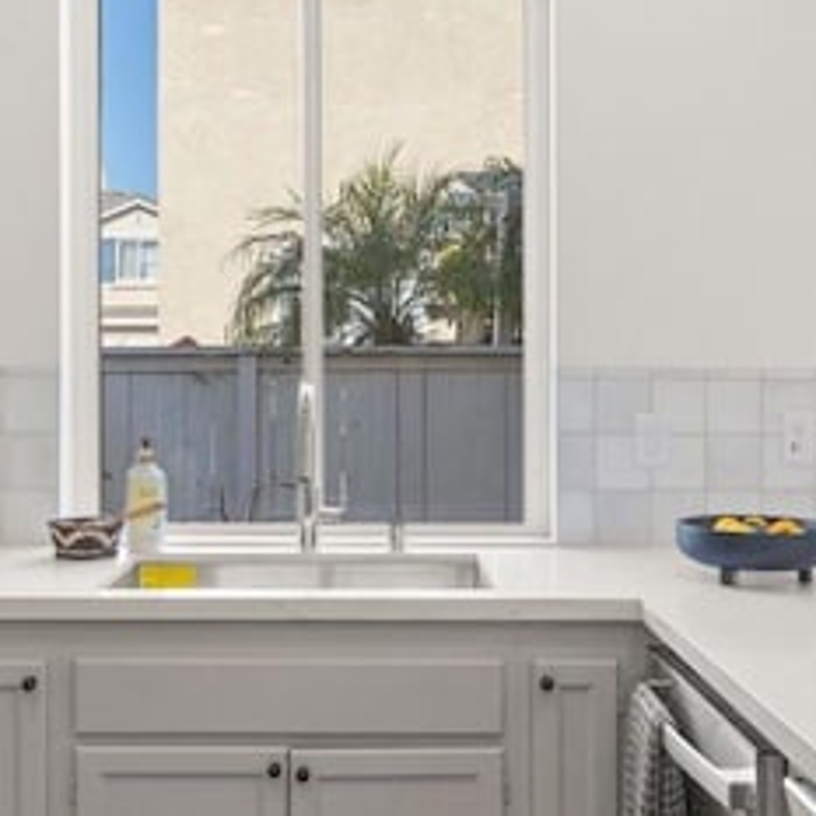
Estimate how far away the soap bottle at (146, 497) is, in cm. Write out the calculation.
Edges: (147, 437), (146, 556)
Physical size ~ 24.5 cm
Apparent size = sqrt((147 - 146)**2 + (556 - 437)**2) = 119 px
Focal length ~ 1400 px
Distance = focal length * physical size / apparent size = 1400 * 24.5 / 119 = 288.2 cm
